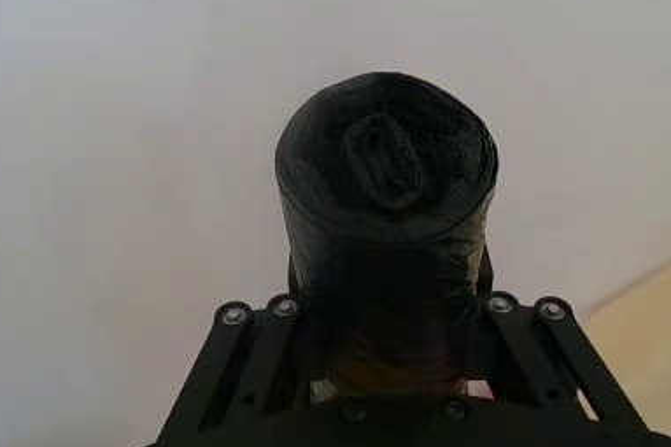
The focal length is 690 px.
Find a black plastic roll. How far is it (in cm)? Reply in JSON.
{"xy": [388, 167], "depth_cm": 13.9}
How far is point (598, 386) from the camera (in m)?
0.141
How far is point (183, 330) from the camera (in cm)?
29.6
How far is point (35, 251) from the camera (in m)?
0.252
